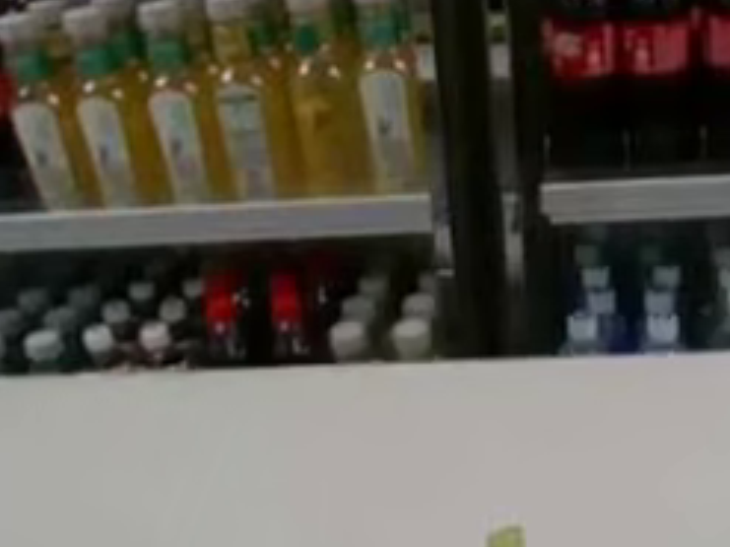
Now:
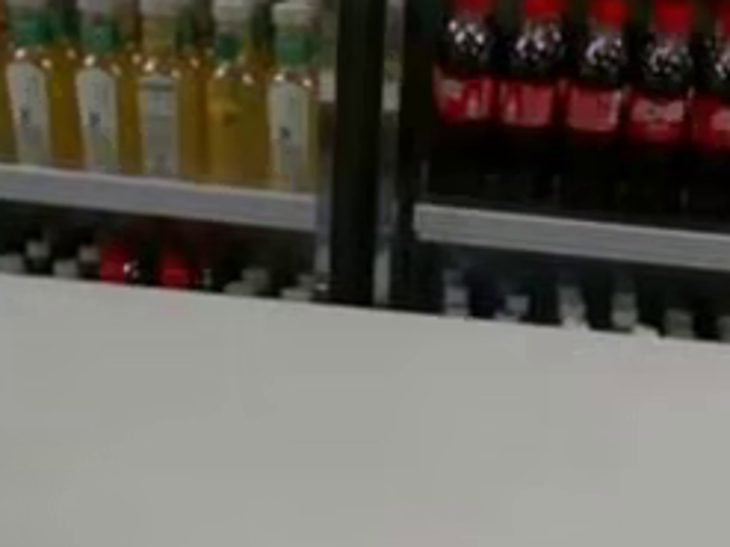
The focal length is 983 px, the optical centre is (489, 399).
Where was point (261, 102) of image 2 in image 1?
[353, 95]
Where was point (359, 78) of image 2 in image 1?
[458, 47]
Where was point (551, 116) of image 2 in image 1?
[688, 56]
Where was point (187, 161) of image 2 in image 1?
[282, 174]
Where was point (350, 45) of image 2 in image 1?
[443, 11]
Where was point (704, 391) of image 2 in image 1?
out of view
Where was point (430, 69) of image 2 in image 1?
[538, 25]
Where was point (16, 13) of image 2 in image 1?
[78, 43]
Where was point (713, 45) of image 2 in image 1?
out of view
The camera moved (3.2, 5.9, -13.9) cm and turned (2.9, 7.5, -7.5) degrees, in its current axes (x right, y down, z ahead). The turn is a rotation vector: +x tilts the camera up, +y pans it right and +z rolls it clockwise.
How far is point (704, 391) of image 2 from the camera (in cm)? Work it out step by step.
Match in image 1: out of view, so can't triangulate
Depth by eye: about 57.2 cm
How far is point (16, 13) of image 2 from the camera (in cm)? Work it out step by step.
Match in image 1: (78, 43)
Lens distortion: small
With the camera's turn undone = (78, 43) rotated by (-2.9, -7.5, 7.5) degrees = (-22, 17)
Shift in x = -22 - 16 = -38 px
Pixels from centre = -22 - 489 = -511 px
Depth = (focal length * move right - pixels from centre * move ahead) / shift = (983 * 3.2 - (-511) * (-13.9)) / (-38) = (3145.6 - 7102.9) / (-38) = -3957.3 / (-38) = 104.1 cm
